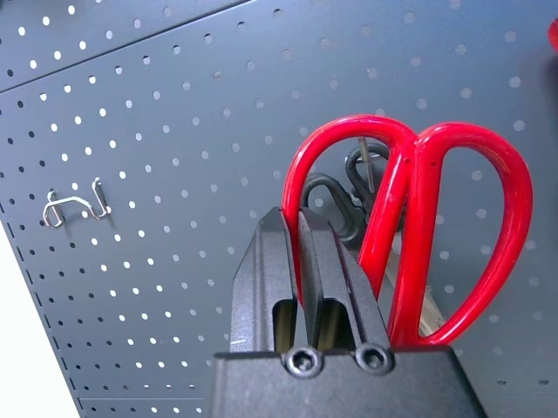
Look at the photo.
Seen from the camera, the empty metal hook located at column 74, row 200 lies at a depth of 299 millimeters.
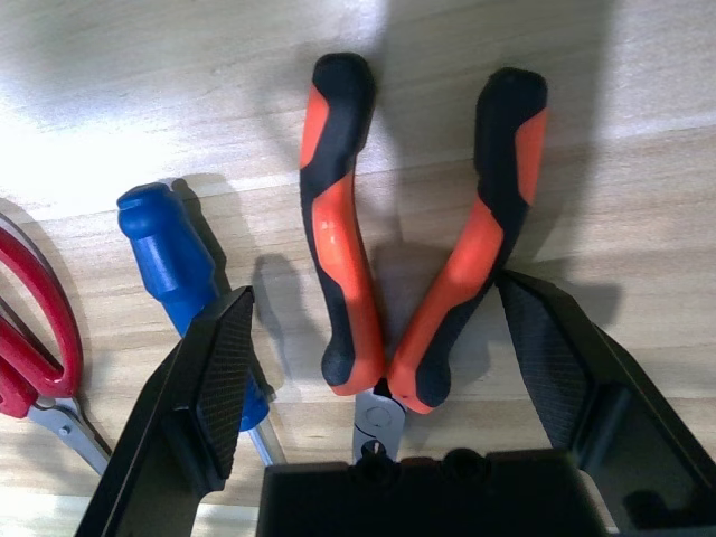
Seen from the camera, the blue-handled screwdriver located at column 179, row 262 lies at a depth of 129 millimeters.
